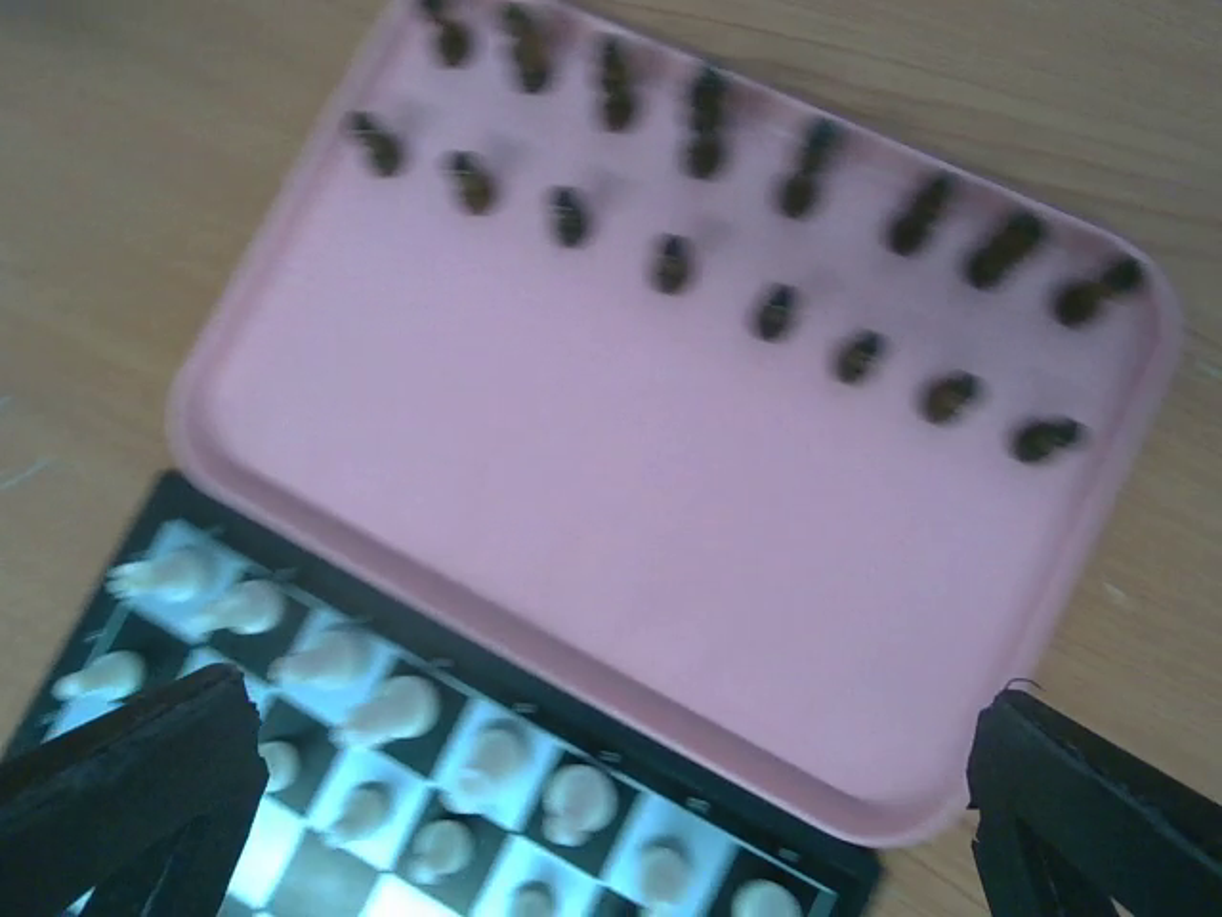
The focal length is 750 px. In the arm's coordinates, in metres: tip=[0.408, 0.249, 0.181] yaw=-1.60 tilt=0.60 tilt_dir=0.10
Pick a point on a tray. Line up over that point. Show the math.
Tray: pixel (631, 497)
Going straight down, the gripper lands at: (662, 623)
Gap right in the picture ≈ -0.011 m
Gap up in the picture ≈ 0.044 m
Picture right, in the arm's axes = (cos(yaw), sin(yaw)) = (cos(-1.60), sin(-1.60)) = (-0.029, -1.000)
Picture up, in the arm's axes = (-sin(yaw), cos(yaw)) = (1.000, -0.029)
Move = gap right * picture right + gap up * picture up = -0.011 * (-0.029, -1.000) + 0.044 * (1.000, -0.029) = (0.044, 0.010) m
Target = tip + move = (0.408, 0.249) + (0.044, 0.010) = (0.452, 0.259) m
Length of the move = sqrt(0.044^2 + 0.010^2) = 0.045 m
Already lined up (within 0.02 m)? 0.045 >= 0.02, so no
